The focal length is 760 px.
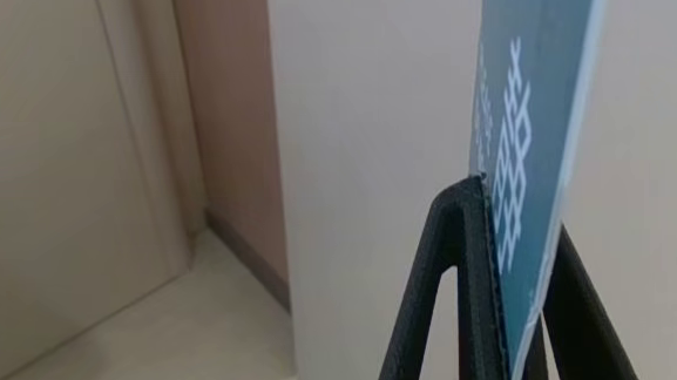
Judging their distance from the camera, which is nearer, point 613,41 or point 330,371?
point 613,41

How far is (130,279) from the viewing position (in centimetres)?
110.7

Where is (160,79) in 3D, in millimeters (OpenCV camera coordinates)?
(-220, -136, 987)

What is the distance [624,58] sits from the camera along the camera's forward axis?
0.375m

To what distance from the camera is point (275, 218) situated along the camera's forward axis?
1.015 m

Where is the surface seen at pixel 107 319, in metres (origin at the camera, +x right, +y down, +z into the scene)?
(-0.331, 0.188, 1.118)

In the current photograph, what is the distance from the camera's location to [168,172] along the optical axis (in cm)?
105.2

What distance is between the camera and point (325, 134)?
0.638 meters

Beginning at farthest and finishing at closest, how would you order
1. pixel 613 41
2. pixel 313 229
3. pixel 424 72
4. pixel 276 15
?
1. pixel 313 229
2. pixel 276 15
3. pixel 424 72
4. pixel 613 41

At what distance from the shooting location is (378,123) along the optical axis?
57.1 centimetres

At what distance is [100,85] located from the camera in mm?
907

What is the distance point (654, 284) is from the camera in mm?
436

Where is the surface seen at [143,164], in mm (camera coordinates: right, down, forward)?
(-249, -31, 1013)

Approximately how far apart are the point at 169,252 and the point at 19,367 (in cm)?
25.0

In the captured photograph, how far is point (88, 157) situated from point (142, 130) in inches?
2.92

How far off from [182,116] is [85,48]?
20.8 centimetres

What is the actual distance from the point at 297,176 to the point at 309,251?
3.92 inches

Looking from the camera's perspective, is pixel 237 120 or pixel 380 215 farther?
pixel 237 120

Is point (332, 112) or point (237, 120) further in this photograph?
point (237, 120)

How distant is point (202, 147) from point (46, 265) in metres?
0.261

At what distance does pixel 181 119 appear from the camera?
1056 millimetres

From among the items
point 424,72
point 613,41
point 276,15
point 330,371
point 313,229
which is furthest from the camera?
point 330,371

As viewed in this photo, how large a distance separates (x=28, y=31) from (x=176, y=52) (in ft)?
0.675
